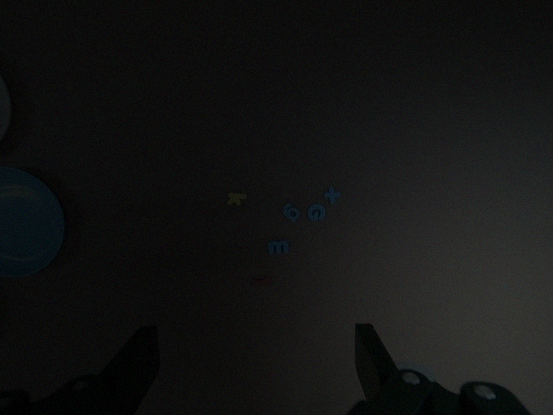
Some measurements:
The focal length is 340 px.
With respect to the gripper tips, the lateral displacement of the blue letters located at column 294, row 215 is 4.5 cm to the right.
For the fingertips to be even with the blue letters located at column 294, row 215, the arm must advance 44.1 cm.
